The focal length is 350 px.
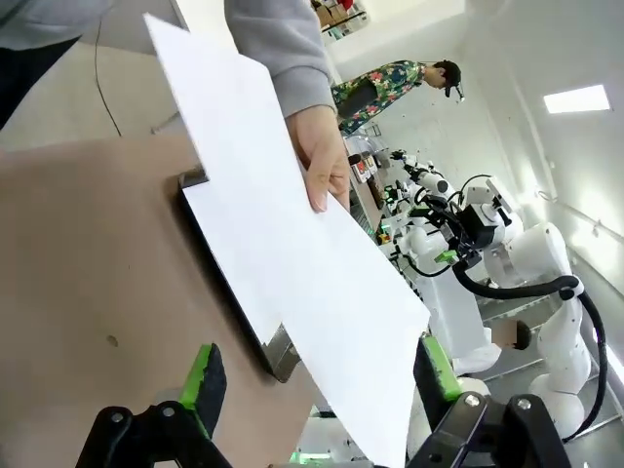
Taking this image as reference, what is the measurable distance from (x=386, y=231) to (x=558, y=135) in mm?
2247

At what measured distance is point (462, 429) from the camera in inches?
3.27

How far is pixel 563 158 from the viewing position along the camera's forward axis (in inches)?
115.15

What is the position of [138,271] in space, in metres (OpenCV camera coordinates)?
(-0.220, 0.041, 0.412)

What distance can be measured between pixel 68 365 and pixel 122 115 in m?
1.744

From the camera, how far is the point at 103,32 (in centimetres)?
154.4

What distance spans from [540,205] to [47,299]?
480.4 cm

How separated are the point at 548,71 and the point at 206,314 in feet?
11.651

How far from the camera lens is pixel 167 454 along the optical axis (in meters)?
0.091

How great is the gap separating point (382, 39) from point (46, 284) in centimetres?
457.9

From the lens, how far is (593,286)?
9.554 feet

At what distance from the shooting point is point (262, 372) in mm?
572

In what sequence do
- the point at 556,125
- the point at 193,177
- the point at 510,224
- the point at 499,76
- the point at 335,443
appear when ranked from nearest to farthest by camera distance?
the point at 193,177, the point at 510,224, the point at 335,443, the point at 556,125, the point at 499,76

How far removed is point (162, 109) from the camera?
197.6 centimetres

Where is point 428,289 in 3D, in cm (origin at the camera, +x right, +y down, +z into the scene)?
(77.1, 33.0, 223.3)

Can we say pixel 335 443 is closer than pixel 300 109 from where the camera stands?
No

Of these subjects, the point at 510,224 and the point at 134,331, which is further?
the point at 510,224

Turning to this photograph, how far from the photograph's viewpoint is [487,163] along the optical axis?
4.472 m

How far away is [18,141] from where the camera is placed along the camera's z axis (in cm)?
99.7

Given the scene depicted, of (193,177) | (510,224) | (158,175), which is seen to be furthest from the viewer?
(510,224)

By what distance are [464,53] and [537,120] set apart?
5.474 ft

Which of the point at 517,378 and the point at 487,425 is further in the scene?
the point at 517,378

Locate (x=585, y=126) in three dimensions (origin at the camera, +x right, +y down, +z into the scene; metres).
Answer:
(2.413, -0.995, 2.327)
